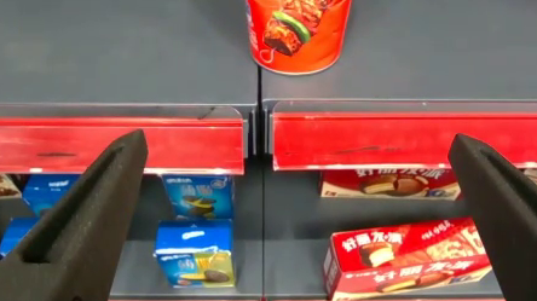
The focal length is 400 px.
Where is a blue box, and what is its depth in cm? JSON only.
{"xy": [192, 253], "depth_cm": 45.3}
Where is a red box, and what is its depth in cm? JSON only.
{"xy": [386, 260], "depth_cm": 46.7}
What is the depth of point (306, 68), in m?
0.260
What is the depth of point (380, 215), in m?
0.592
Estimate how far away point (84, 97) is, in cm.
25.9
